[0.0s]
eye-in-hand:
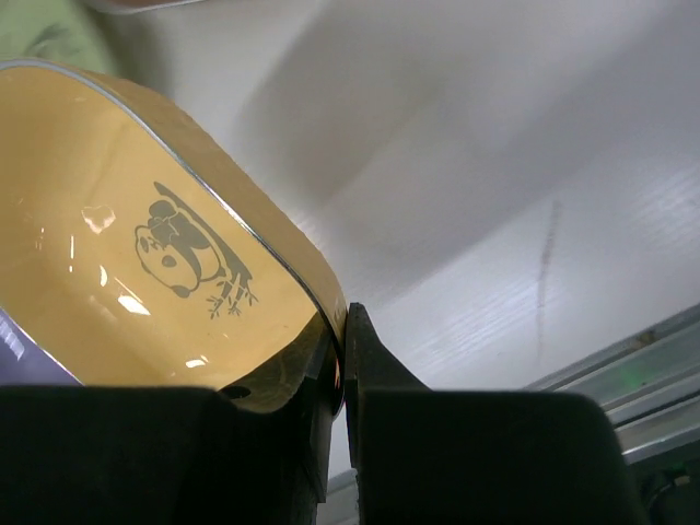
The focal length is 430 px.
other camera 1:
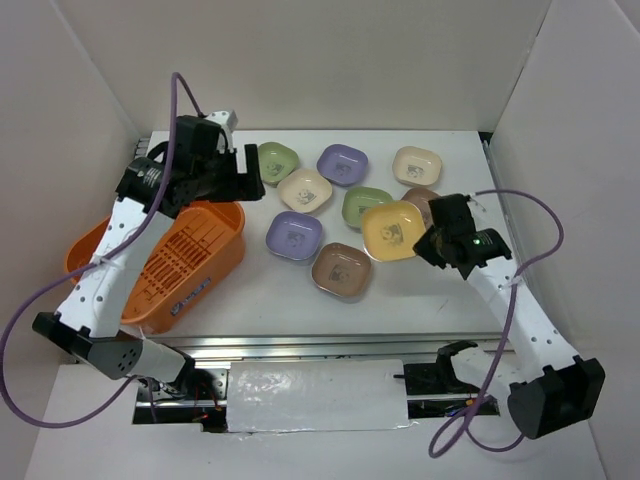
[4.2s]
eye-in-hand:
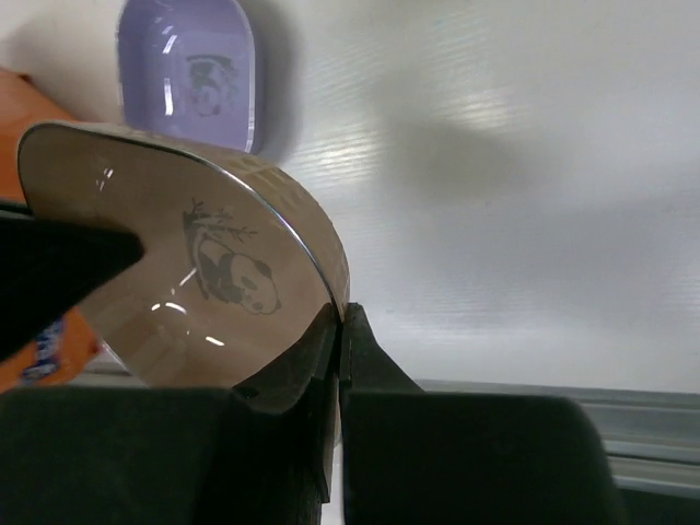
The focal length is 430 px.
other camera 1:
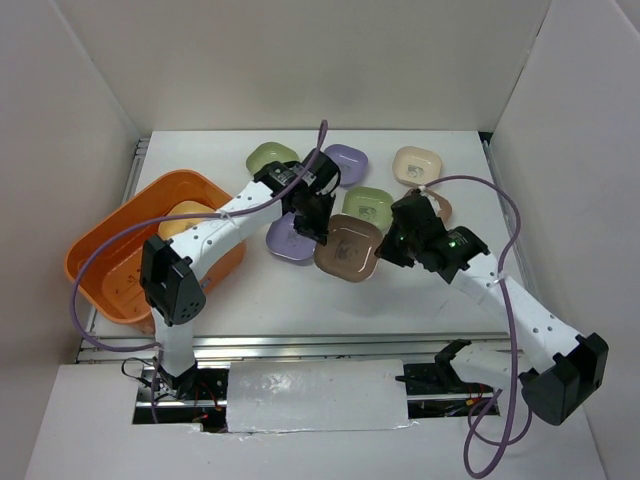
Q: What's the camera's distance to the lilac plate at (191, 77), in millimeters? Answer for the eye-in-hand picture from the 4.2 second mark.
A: 366
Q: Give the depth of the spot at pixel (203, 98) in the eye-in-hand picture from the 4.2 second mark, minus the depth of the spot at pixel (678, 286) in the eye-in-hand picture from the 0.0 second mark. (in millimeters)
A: 148
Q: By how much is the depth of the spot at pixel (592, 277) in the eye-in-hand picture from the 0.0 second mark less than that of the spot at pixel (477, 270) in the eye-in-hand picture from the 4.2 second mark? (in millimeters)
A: 75
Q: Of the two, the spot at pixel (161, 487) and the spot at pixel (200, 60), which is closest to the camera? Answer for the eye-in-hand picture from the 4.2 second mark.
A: spot at pixel (161, 487)
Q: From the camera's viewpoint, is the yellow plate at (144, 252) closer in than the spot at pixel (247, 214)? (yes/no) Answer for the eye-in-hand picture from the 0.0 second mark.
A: no
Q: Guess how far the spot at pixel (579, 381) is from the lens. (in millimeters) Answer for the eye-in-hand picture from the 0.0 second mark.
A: 252
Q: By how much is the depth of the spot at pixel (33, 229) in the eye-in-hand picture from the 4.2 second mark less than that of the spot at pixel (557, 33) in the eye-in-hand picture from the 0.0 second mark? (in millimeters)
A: 31
